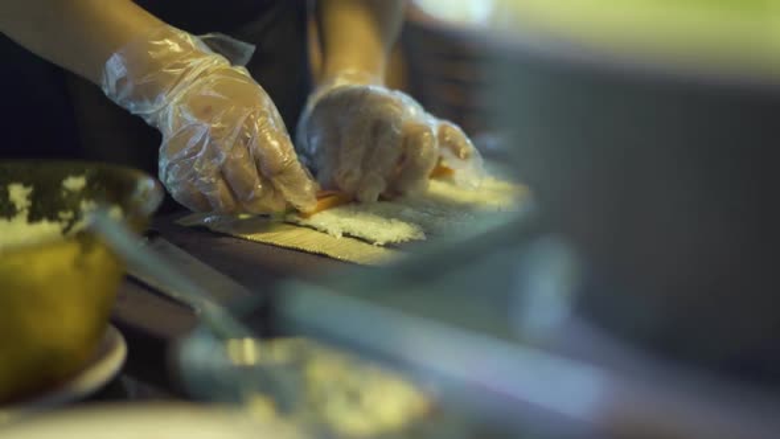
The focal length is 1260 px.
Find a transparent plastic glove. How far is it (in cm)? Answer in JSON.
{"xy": [209, 127], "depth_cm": 97.5}
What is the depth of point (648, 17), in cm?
59.0
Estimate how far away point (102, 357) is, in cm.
72.0
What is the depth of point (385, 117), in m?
1.09
